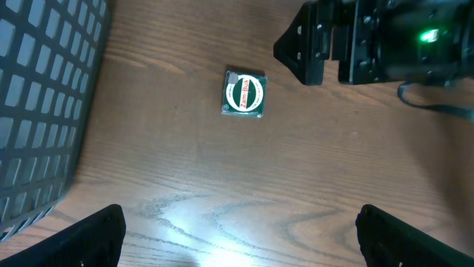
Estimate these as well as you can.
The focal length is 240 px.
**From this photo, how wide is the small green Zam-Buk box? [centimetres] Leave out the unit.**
6.1

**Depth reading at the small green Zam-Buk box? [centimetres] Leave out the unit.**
36.3

